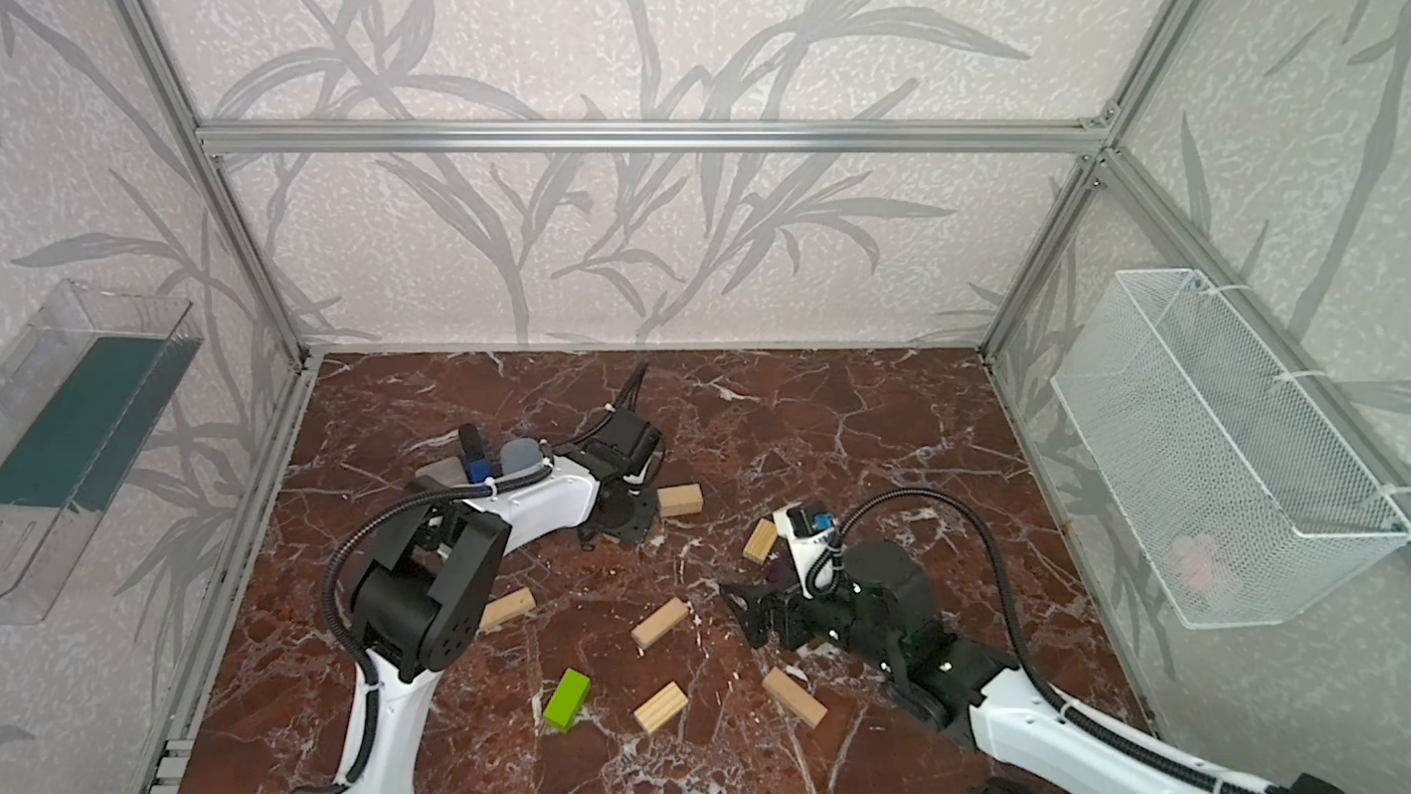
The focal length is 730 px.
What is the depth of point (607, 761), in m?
0.827
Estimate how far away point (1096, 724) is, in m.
0.522
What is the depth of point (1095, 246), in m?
1.038
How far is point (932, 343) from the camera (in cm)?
128.7
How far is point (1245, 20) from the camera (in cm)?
79.1
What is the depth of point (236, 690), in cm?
87.9
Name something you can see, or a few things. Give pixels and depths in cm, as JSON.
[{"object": "pink object in basket", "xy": [1194, 560], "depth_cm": 76.7}, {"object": "green block", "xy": [569, 694], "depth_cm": 85.4}, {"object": "green sheet in bin", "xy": [88, 433], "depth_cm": 65.1}, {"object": "white wire basket", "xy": [1216, 507], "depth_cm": 80.3}]
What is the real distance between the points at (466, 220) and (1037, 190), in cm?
83.2
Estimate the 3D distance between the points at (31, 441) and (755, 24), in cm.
90.0
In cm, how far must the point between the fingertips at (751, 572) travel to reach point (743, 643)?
12.9
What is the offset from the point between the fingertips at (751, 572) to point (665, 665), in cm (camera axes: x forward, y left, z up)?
6.1, 9.4, -12.6
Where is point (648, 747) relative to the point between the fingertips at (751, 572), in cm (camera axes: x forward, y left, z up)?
0.1, 11.7, -20.1
